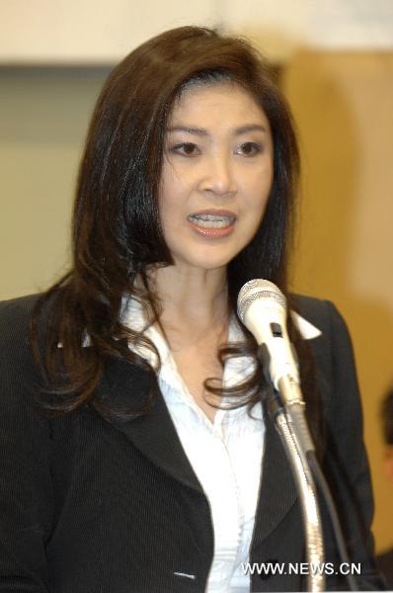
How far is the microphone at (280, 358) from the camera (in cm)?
284.6
